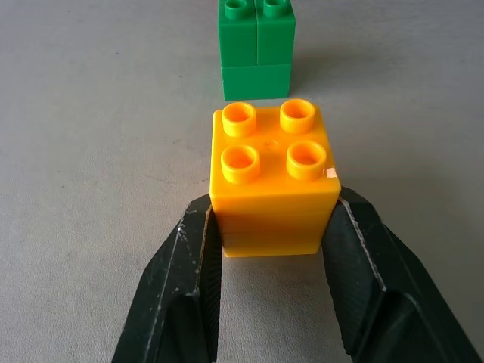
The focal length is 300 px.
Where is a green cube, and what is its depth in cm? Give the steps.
Pixel: (237, 20)
Edges: (218, 33), (255, 33)
Size in the image = 255 - 218 = 37 px
Actual size ≈ 1.7 cm
Distance = focal length × actual size / size in the image = 300 × 1.7 / 37 = 13.8 cm
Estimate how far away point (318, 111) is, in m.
0.093
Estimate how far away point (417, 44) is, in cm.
18.2
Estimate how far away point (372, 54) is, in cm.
17.7
